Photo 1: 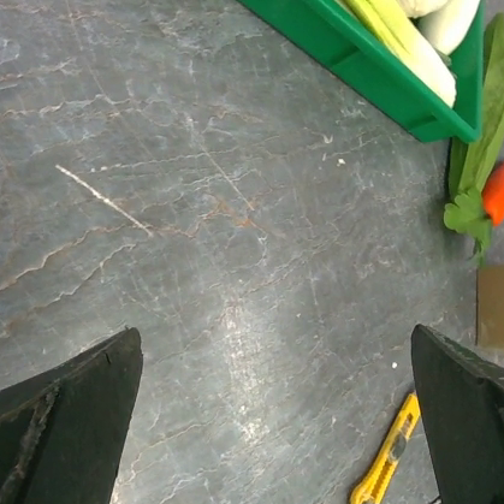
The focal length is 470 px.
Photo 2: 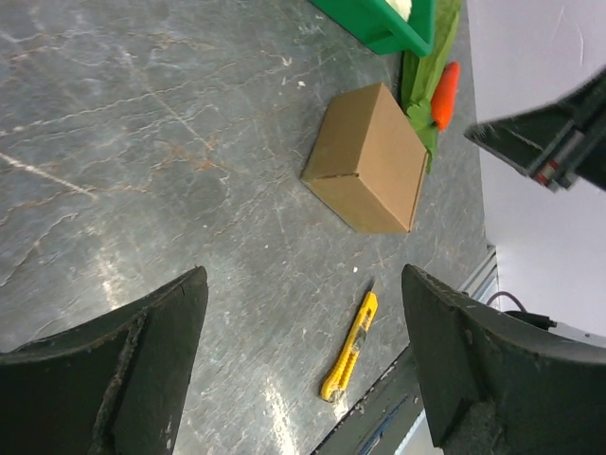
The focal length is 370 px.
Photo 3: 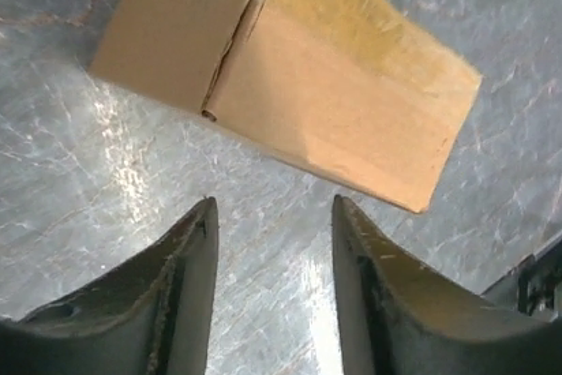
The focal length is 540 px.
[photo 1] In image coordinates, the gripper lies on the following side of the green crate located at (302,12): left.
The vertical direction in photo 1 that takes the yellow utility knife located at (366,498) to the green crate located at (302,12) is up.
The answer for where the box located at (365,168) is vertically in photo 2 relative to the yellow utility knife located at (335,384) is up.
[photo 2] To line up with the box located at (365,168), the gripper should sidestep right.
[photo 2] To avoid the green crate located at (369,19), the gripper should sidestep left.
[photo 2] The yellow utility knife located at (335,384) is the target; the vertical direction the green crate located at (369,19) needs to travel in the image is down.
